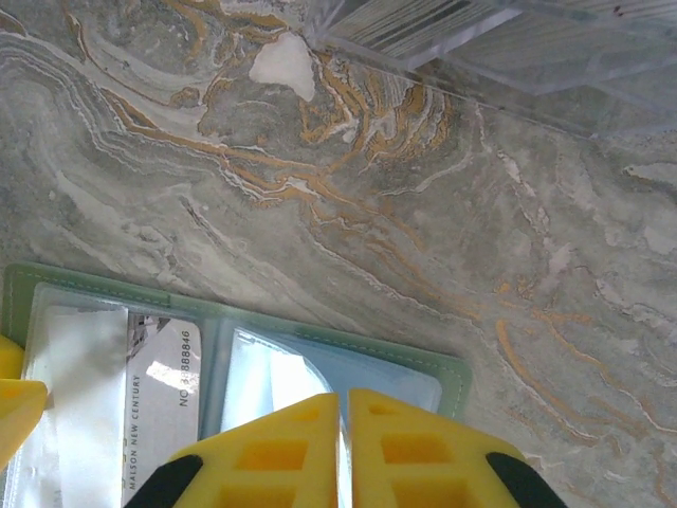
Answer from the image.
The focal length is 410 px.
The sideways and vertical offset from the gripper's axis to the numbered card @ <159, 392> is 5.9 centimeters left and 2.5 centimeters down.
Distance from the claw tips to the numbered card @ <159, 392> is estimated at 7.1 centimeters.
